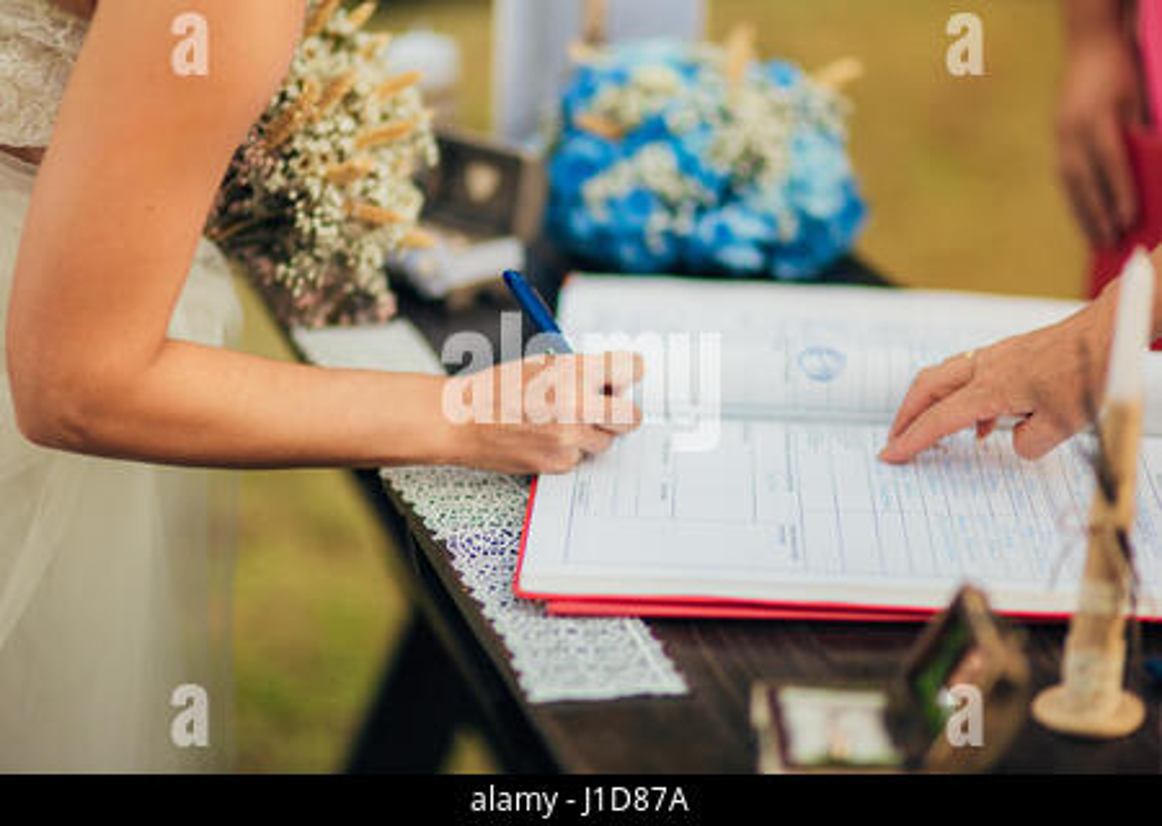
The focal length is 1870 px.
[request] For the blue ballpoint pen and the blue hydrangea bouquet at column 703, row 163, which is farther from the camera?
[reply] It's the blue hydrangea bouquet.
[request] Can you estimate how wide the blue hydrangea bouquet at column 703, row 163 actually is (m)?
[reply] That'd be about 0.24 metres.
